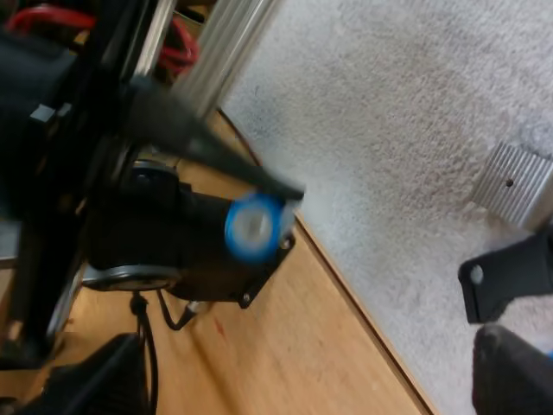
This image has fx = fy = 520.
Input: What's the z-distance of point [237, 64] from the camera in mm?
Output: 568 mm
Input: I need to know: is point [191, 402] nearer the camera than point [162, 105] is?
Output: no
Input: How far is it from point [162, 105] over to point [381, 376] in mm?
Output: 273 mm
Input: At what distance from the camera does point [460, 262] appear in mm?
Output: 349 mm
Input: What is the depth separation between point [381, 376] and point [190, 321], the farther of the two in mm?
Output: 187 mm
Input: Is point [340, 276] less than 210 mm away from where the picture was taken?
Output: no
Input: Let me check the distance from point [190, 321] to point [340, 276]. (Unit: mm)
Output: 216 mm
